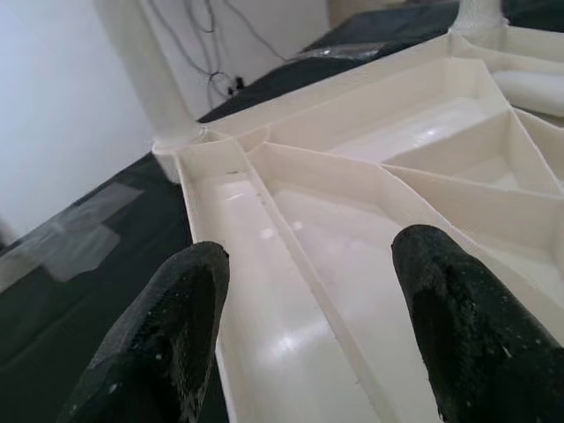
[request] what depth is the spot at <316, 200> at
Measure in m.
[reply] 0.240
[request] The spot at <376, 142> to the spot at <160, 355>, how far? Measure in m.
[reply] 0.257
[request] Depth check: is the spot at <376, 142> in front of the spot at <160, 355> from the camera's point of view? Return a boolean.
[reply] false
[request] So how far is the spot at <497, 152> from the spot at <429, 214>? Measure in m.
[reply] 0.094
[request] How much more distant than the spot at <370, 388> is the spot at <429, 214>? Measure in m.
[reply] 0.038
